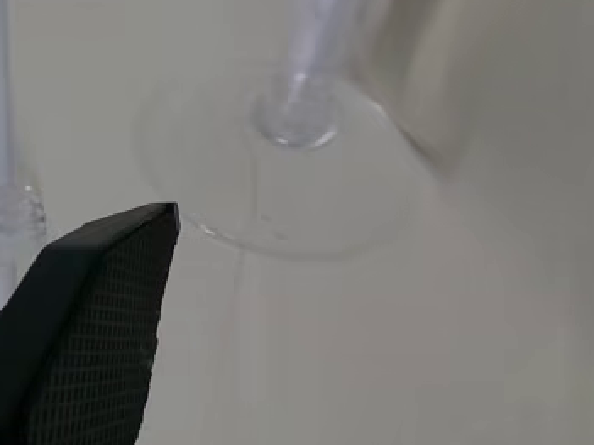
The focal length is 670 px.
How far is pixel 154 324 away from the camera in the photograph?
3.62 inches

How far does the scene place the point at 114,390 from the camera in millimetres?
76

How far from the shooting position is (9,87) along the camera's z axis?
0.594 meters

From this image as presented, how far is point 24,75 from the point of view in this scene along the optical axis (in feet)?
1.812

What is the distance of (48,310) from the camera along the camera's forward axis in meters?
0.067

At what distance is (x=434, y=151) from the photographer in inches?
6.43

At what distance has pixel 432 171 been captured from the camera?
0.543 feet
